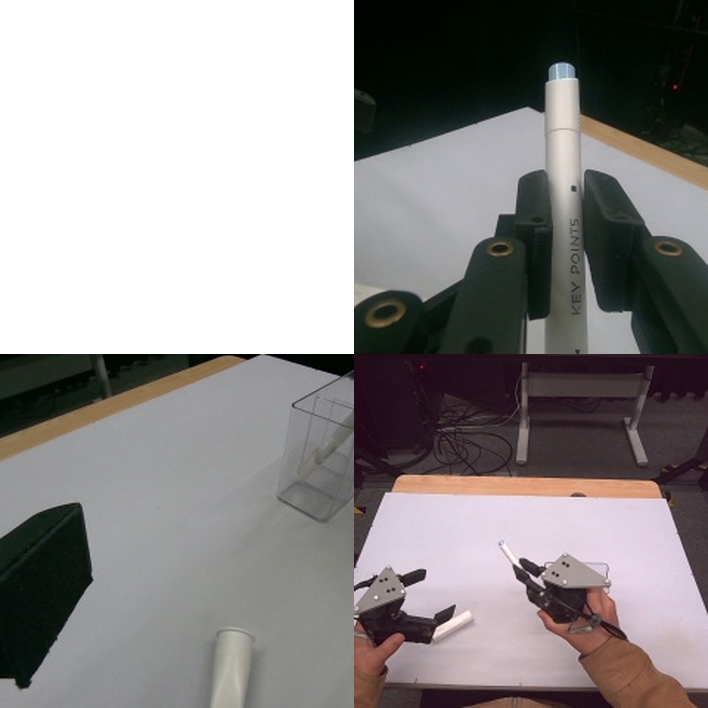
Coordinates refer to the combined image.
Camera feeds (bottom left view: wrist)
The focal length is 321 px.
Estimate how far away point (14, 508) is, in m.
0.34
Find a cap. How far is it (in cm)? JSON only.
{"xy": [229, 667], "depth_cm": 19.8}
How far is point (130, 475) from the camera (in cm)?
37.7
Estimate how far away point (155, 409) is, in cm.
49.2
